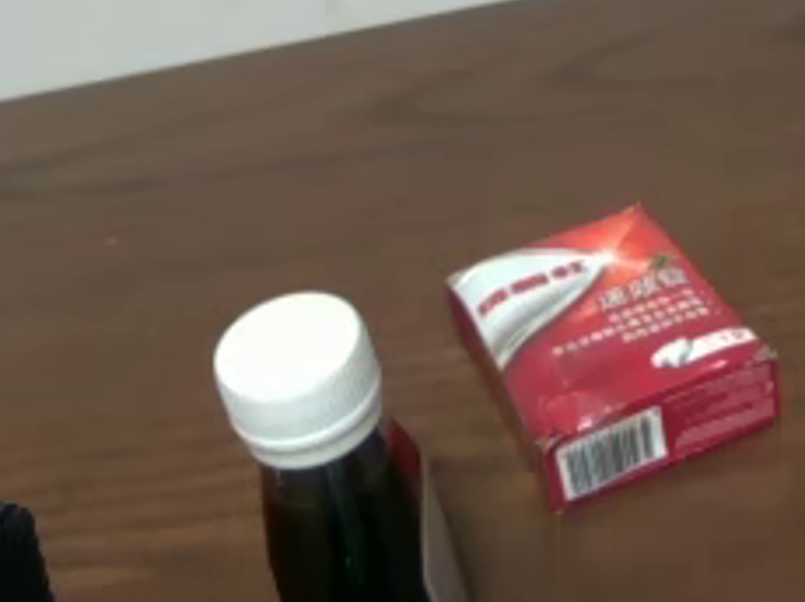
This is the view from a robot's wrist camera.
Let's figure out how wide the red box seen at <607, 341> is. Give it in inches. 2.6 inches
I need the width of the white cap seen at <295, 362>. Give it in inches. 1.1 inches
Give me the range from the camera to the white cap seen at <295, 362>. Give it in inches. 8.7 inches
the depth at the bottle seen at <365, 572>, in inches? 9.1 inches
